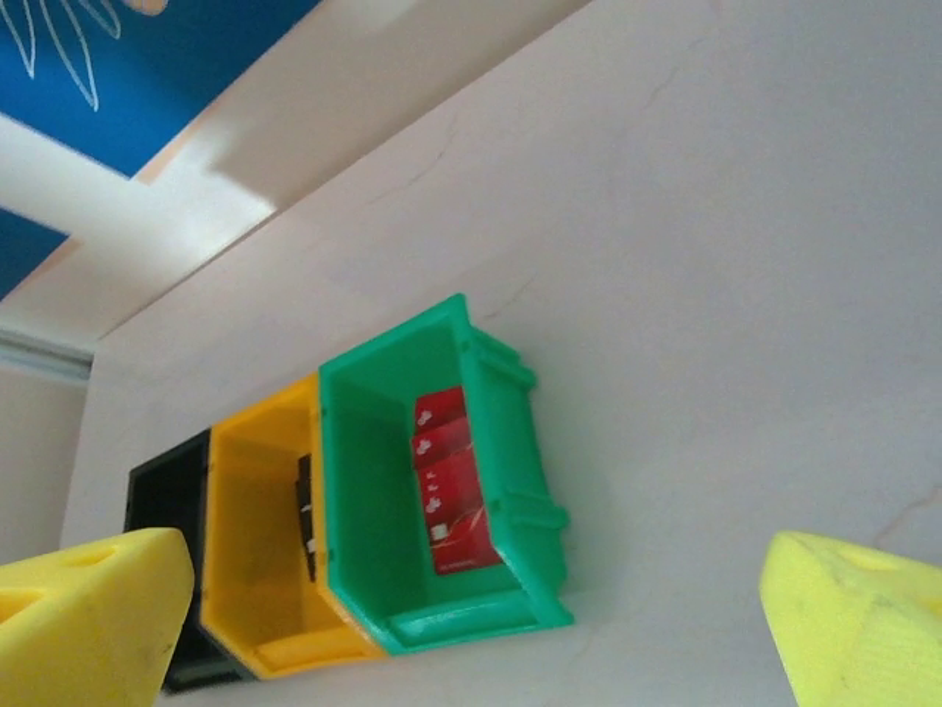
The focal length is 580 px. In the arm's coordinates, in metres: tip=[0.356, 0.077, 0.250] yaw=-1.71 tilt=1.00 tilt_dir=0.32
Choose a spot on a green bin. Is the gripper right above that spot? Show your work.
Green bin: at (442, 619)
Where the gripper would land: (757, 578)
Gap right in the picture ≈ -0.154 m
Gap up in the picture ≈ -0.020 m
Picture right, in the arm's axes = (cos(yaw), sin(yaw)) = (cos(-1.71), sin(-1.71)) = (-0.139, -0.990)
Picture up, in the arm's axes = (-sin(yaw), cos(yaw)) = (0.990, -0.139)
Move = gap right · picture right + gap up · picture up = -0.154 · (-0.139, -0.990) + (-0.020) · (0.990, -0.139) = (0.002, 0.155) m
New position = tip + move = (0.356, 0.077) + (0.002, 0.155) = (0.358, 0.232) m
Length of the move = √(0.002² + 0.155²) = 0.155 m
Lined up (within 0.02 m)? 0.155 ≥ 0.02, so no
